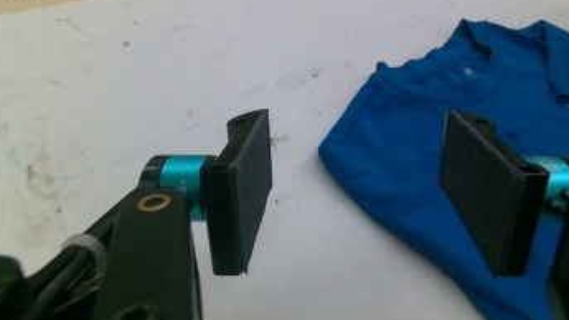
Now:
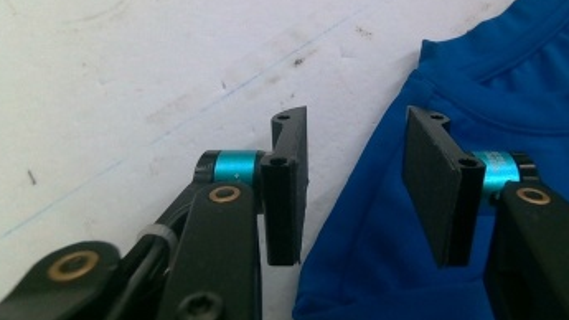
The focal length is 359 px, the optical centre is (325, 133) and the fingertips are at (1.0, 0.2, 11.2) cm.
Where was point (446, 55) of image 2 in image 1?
[391, 73]
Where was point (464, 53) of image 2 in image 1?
[400, 73]
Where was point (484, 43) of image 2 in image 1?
[411, 69]
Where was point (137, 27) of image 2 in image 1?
[233, 60]
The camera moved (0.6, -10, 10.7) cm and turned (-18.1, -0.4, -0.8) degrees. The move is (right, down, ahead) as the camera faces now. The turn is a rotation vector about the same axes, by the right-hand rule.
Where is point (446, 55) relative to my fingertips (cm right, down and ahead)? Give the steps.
In image 1: (391, 73)
Lens distortion: small
With the camera's turn undone = (391, 73) rotated by (18.1, 0.4, 0.8) degrees = (403, -54)
Parallax in y = -54 - 55 = -109 px
Pixels from centre = -54 - 133 = -187 px
Depth = (focal length * move down - pixels from centre * move ahead) / parallax = (359 * (-10) - (-187) * 10.7) / (-109) = (-3590 - (-2000.9)) / (-109) = -1589.1 / (-109) = 14.6 cm
Right of the camera = (x - centre x) * depth / focal length = (446 - 325) * 14.6 / 359 = 4.9 cm
Down from the camera = (y - centre y) * depth / focal length = (55 - 133) * 14.6 / 359 = -3.2 cm
From the fingertips = (right, down, depth) - fingertips = (4.9, -3.2, 14.6) - (1.0, 0.2, 11.2) = (3.9, -3.4, 3.4) cm
Between the fingers? no
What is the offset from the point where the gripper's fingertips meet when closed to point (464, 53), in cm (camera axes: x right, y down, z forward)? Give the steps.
In image 1: (400, 73)
Lens distortion: small
With the camera's turn undone = (400, 73) rotated by (18.1, 0.4, 0.8) degrees = (413, -54)
Parallax in y = -54 - 53 = -107 px
Pixels from centre = -54 - 133 = -187 px
Depth = (focal length * move down - pixels from centre * move ahead) / parallax = (359 * (-10) - (-187) * 10.7) / (-107) = (-3590 - (-2000.9)) / (-107) = -1589.1 / (-107) = 14.9 cm
Right of the camera = (x - centre x) * depth / focal length = (464 - 325) * 14.9 / 359 = 5.8 cm
Down from the camera = (y - centre y) * depth / focal length = (53 - 133) * 14.9 / 359 = -3.3 cm
From the fingertips = (right, down, depth) - fingertips = (5.8, -3.3, 14.9) - (1.0, 0.2, 11.2) = (4.8, -3.5, 3.7) cm
Between the fingers? no
